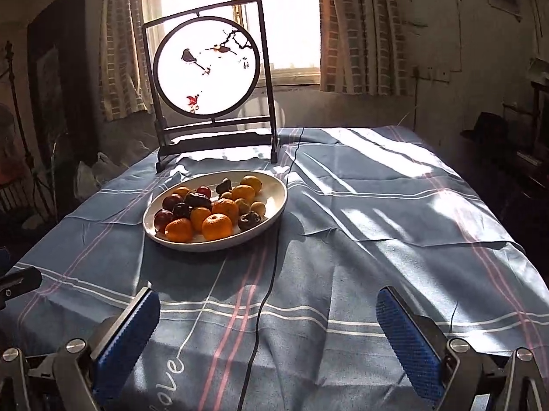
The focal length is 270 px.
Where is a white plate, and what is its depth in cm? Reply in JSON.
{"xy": [272, 193], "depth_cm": 49.1}
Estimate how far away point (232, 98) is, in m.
0.699
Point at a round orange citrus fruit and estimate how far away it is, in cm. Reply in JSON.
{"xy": [226, 206], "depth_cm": 41.9}
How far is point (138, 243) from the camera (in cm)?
42.5
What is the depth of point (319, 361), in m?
0.212
